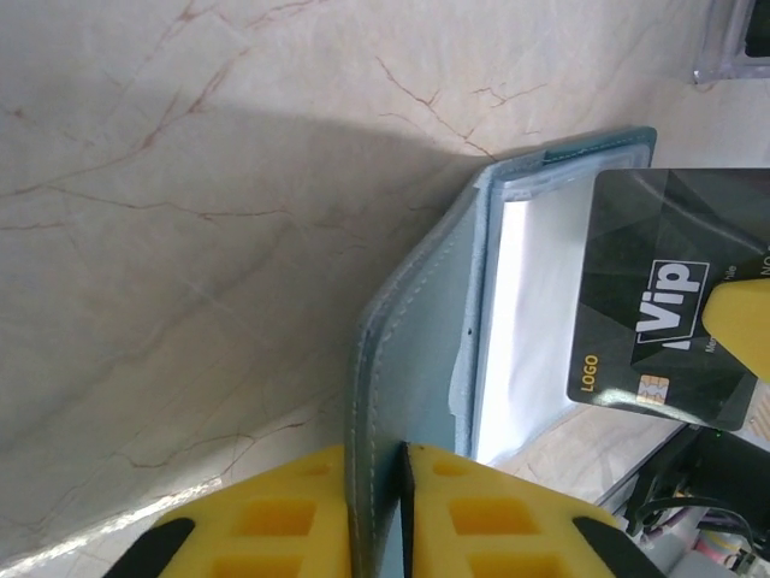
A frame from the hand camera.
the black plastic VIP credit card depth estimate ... 14.8 cm
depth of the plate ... not in the image
